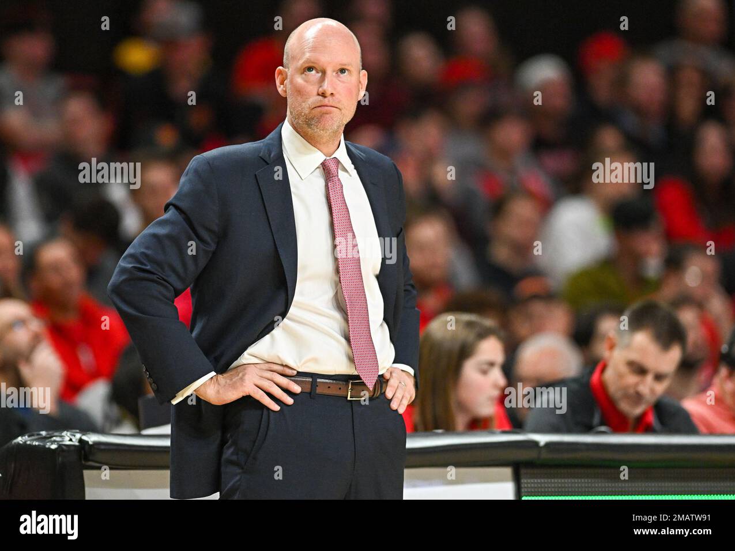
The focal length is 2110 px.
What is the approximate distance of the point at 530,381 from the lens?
745 centimetres

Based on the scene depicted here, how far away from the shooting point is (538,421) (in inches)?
234

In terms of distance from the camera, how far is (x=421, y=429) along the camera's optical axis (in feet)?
20.8

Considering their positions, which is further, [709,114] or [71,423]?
[709,114]

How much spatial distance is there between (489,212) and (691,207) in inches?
58.0

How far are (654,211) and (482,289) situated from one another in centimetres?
176

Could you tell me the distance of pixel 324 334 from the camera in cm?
371

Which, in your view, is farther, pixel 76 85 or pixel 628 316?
pixel 76 85

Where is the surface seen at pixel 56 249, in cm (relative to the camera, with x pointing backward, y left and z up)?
(-857, 126, 10)

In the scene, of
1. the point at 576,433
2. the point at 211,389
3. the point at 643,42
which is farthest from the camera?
the point at 643,42

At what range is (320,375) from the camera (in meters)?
3.68

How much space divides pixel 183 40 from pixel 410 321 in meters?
7.44

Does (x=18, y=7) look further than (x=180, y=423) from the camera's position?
Yes

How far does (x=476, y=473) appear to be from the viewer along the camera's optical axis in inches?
185

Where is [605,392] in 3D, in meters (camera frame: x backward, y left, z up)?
(-6.24, -0.70, -0.35)

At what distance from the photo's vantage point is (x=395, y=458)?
12.3 feet

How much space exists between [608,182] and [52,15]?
3184 millimetres

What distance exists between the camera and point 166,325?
3502 millimetres

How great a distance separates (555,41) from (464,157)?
70.0 inches

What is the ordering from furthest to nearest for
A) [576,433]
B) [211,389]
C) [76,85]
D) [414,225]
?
[76,85]
[414,225]
[576,433]
[211,389]

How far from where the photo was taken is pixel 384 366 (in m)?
3.84

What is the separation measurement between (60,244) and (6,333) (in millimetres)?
2058

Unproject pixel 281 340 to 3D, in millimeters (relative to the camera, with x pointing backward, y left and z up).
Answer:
(-3666, 149, -114)
